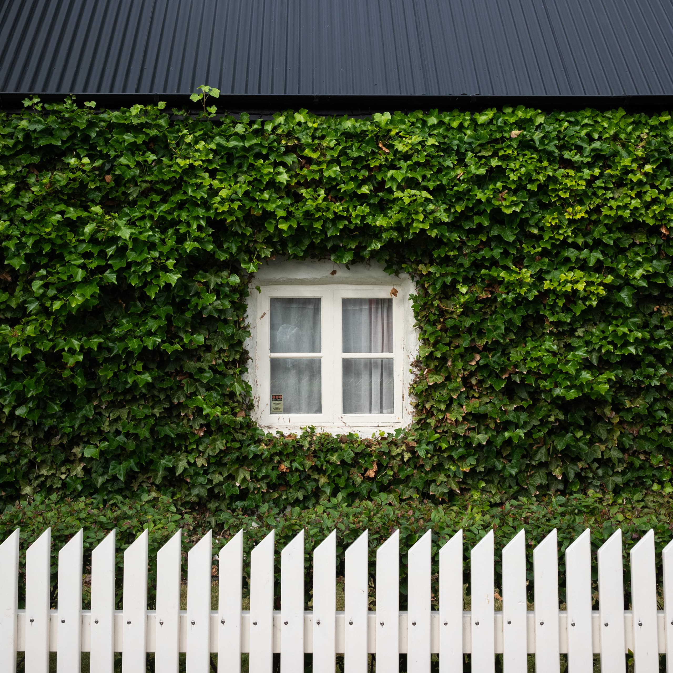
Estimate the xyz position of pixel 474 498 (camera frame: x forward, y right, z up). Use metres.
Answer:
(3.82, 1.01, -1.18)

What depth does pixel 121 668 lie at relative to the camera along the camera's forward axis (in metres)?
2.40

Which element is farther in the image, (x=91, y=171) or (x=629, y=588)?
(x=91, y=171)

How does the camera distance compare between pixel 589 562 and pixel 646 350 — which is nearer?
pixel 589 562

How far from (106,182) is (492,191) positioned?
110 inches

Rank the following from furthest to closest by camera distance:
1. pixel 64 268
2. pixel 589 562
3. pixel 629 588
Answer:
1. pixel 64 268
2. pixel 629 588
3. pixel 589 562

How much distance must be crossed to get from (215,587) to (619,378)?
3195 mm

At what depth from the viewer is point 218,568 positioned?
2.27 m

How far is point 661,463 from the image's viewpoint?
12.8 feet

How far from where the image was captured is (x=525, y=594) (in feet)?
6.83

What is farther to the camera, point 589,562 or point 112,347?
point 112,347

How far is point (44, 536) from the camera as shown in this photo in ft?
6.79

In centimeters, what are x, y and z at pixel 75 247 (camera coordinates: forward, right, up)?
(372, -185, 63)

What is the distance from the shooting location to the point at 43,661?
205cm

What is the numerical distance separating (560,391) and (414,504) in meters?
1.42

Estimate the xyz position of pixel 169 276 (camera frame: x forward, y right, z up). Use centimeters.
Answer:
(366, -117, 42)

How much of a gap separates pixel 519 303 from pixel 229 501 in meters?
2.61

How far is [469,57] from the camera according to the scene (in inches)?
169

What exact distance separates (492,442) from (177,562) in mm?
2577

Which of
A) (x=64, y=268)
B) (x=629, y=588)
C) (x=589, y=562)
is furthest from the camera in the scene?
(x=64, y=268)

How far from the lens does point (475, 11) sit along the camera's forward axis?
4.70 metres

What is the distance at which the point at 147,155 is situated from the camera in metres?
3.74

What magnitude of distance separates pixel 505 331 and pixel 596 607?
1957mm
